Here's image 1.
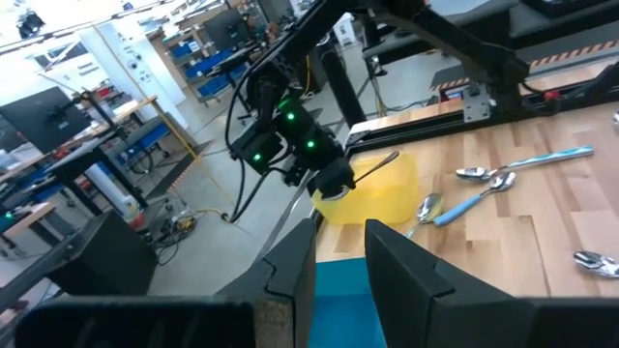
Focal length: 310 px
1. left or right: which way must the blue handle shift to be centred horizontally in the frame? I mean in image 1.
left
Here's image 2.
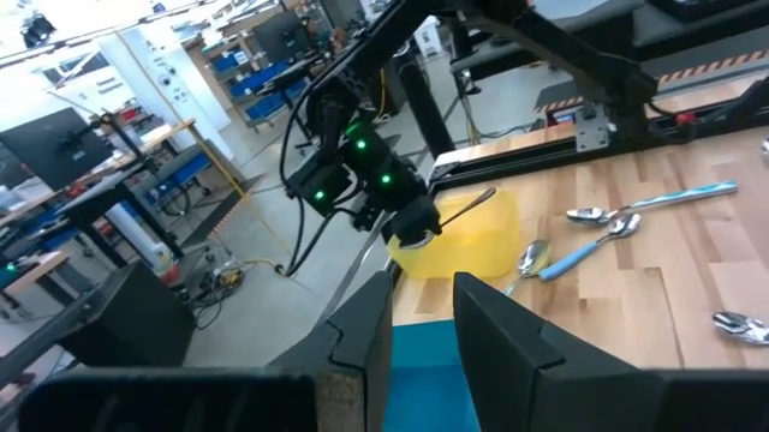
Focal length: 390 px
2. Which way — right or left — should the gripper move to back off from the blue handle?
left
